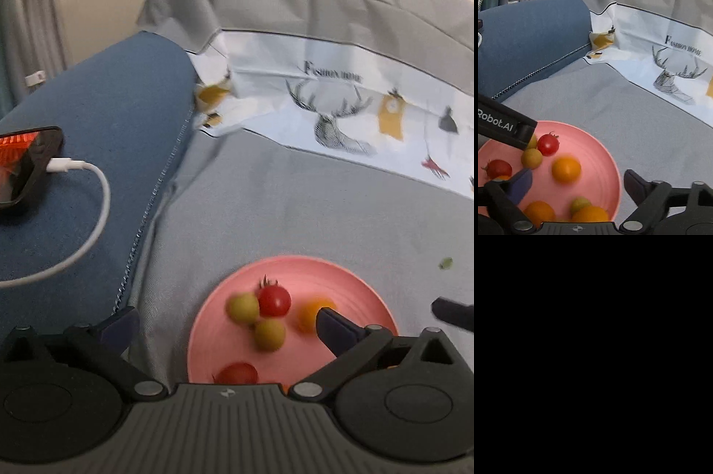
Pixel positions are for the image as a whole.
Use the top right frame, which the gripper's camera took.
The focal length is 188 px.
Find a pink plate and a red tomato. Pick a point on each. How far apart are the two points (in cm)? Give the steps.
Pink plate: at (605, 158), depth ≈ 25.5 cm
Red tomato: at (548, 145), depth ≈ 26.0 cm
Difference across the image ≈ 8.1 cm
Depth difference = 26.0 - 25.5 = 0.5 cm
Distance = √(difference across the image² + depth difference²) = √(8.1² + 0.5²) = 8.1 cm
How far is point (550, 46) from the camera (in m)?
0.378
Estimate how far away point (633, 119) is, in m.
0.353
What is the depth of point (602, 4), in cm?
47.0
